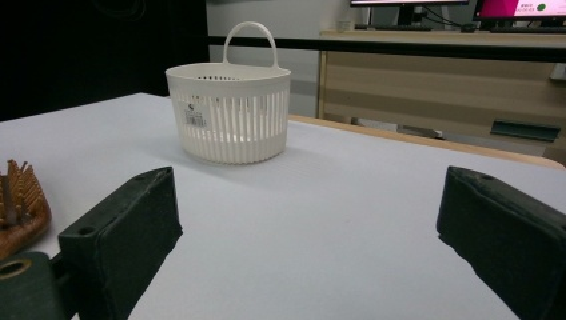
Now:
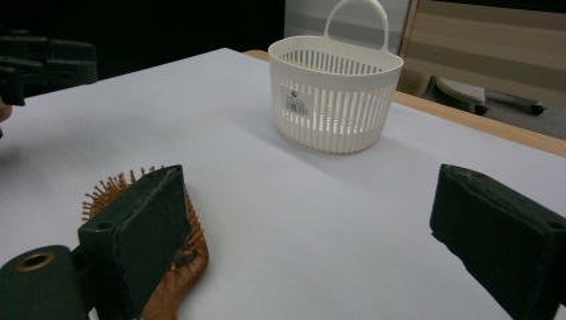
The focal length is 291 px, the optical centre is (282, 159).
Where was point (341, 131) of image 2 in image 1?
[241, 139]
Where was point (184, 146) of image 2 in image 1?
[77, 173]
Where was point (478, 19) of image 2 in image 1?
[377, 67]
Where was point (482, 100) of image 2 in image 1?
hidden
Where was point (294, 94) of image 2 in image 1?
[191, 106]
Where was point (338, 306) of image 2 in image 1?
[229, 294]
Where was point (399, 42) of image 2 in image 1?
[317, 89]
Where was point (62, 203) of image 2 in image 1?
out of view
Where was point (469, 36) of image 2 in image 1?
[373, 81]
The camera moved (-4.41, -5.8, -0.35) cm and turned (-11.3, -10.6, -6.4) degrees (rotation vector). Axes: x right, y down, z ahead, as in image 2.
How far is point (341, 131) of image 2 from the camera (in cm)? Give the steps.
Same point in image 1: (241, 139)
Lens distortion: small
With the camera's turn undone = (241, 139) rotated by (11.3, 10.6, 6.4) degrees = (301, 79)
Shift in y = 79 - 131 = -52 px
Pixels from centre = 79 - 159 = -80 px
Depth = (focal length × move down - pixels from centre × move ahead) / shift = (291 × (-5.8) - (-80) × (-0.35)) / (-52) = (-1687.8 - 28) / (-52) = -1715.8 / (-52) = 33.0 cm
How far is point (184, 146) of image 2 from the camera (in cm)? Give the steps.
Same point in image 1: (77, 173)
Lens distortion: small
With the camera's turn undone = (77, 173) rotated by (11.3, 10.6, 6.4) degrees = (149, 98)
Shift in y = 98 - 146 = -48 px
Pixels from centre = 98 - 159 = -61 px
Depth = (focal length × move down - pixels from centre × move ahead) / shift = (291 × (-5.8) - (-61) × (-0.35)) / (-48) = (-1687.8 - 21.35) / (-48) = -1709.15 / (-48) = 35.6 cm
